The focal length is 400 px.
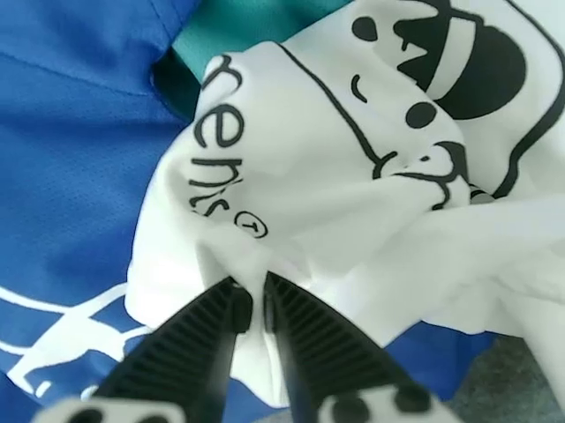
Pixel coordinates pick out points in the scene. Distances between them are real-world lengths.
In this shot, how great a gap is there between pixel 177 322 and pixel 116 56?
8.0cm

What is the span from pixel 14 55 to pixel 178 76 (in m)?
0.048

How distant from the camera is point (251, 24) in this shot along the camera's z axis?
14.0cm

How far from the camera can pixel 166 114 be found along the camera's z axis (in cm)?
12.6

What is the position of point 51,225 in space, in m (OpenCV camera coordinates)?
(-0.070, 0.004, 0.121)

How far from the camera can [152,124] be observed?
0.410ft

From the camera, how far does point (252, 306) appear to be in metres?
0.125

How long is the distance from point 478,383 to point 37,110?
23.1 cm

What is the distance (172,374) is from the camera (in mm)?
86

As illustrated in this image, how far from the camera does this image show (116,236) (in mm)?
126

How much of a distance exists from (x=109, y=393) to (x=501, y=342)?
7.64 inches

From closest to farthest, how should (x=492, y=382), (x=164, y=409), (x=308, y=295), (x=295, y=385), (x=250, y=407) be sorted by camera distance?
(x=164, y=409), (x=295, y=385), (x=308, y=295), (x=250, y=407), (x=492, y=382)

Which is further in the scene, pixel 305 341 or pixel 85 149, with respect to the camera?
pixel 85 149

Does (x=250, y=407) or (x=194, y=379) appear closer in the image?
(x=194, y=379)

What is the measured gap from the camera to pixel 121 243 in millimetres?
127

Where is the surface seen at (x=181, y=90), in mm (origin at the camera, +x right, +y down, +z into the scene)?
(-35, -43, 139)

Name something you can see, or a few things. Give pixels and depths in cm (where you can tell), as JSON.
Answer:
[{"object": "white shirt", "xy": [353, 220]}, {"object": "blue shirt", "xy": [71, 132], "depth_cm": 11.9}]

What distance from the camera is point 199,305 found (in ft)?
0.362
